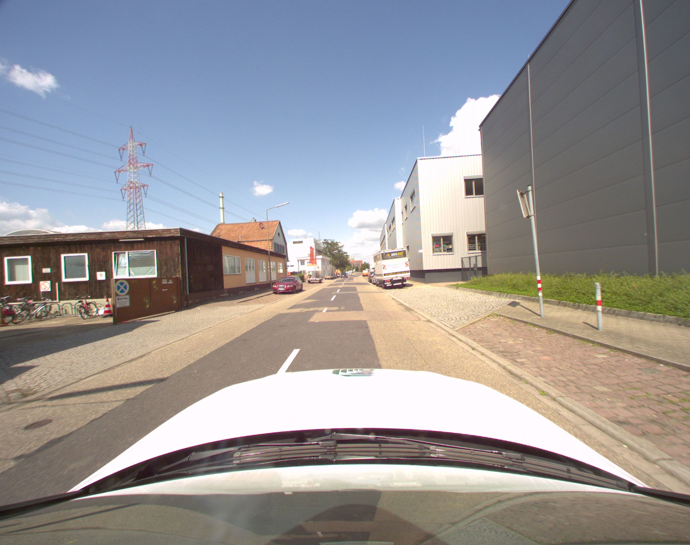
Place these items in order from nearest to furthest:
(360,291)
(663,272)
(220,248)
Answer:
(663,272), (220,248), (360,291)

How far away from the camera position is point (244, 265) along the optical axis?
21.4 meters

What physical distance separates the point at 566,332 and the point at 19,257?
75.7ft

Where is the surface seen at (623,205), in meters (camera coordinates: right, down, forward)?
(8.61, -2.05, 8.13)

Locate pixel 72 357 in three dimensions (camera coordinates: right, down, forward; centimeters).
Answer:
(-601, 186, 560)

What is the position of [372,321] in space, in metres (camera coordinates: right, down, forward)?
(0.70, 1.52, 7.81)

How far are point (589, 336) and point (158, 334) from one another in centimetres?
1049

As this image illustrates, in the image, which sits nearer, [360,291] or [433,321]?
[433,321]

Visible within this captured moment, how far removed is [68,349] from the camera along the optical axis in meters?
6.34

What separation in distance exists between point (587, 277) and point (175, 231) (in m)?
18.0

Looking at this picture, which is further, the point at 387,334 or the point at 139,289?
the point at 139,289

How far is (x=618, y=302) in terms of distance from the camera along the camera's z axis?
6319 millimetres

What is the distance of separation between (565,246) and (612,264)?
216cm

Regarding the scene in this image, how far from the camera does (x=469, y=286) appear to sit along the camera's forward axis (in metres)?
14.3

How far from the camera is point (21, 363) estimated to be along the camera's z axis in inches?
210

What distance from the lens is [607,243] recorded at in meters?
8.70

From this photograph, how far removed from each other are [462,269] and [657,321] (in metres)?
17.7

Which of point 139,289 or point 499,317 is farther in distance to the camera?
point 139,289

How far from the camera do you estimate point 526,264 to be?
1329cm

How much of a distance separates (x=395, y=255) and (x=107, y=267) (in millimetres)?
18141

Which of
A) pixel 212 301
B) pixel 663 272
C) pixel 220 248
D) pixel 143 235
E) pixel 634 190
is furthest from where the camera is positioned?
pixel 220 248

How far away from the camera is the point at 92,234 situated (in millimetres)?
13091

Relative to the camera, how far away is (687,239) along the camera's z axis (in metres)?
6.53
